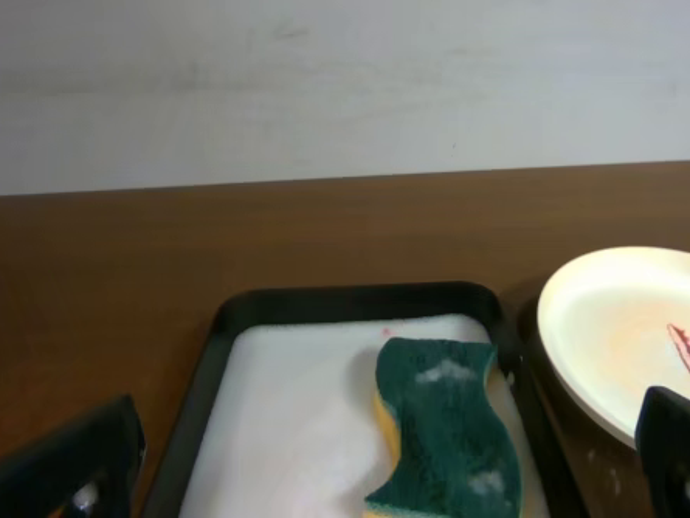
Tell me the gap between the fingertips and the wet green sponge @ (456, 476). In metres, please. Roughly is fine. Distance is 0.15m.
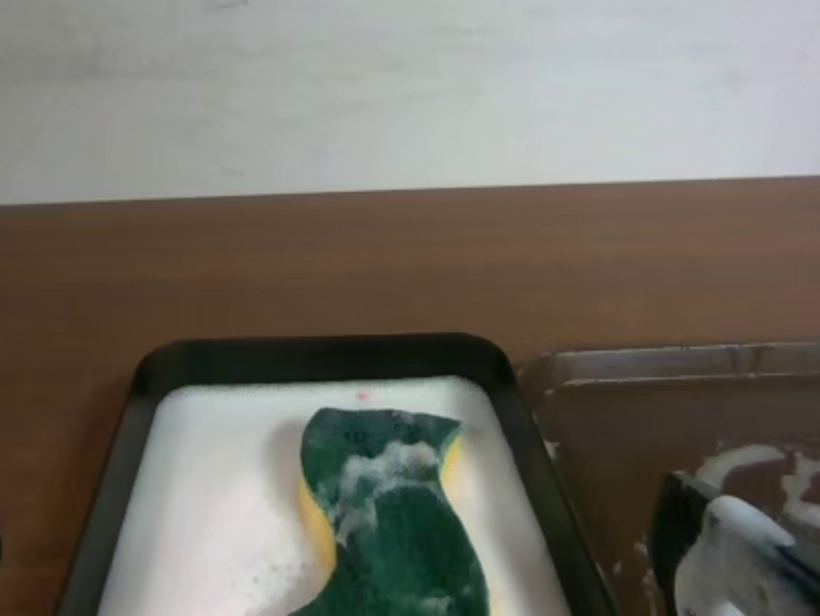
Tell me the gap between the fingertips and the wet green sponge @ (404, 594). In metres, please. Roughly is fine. Distance is 0.15m.
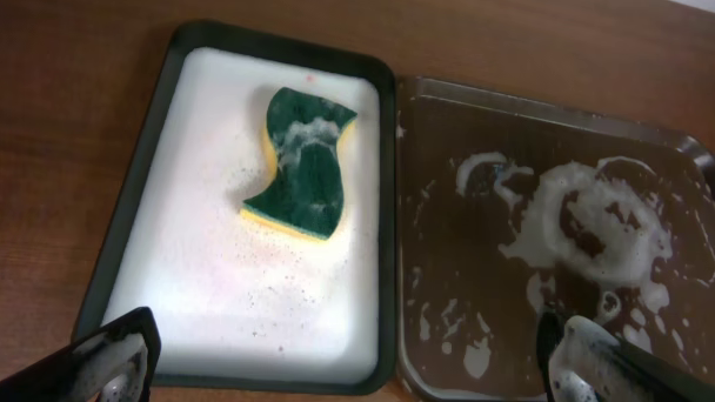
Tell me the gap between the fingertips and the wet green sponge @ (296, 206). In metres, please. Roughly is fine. Distance is 0.18m.
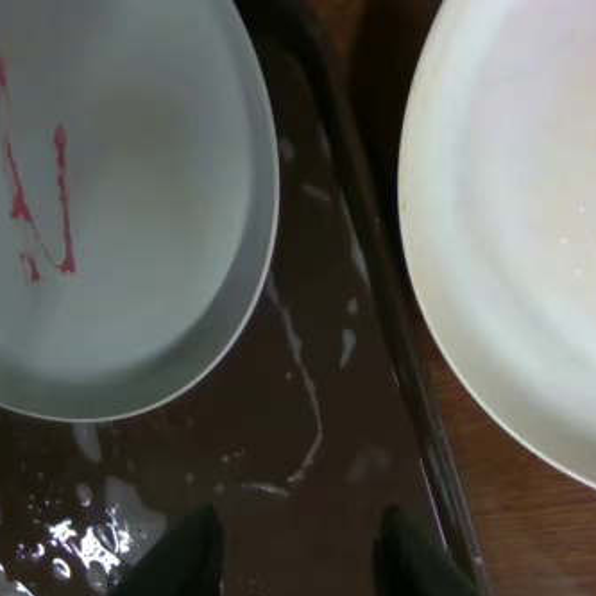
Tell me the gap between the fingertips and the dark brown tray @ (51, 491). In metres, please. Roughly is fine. Distance is 0.20m.
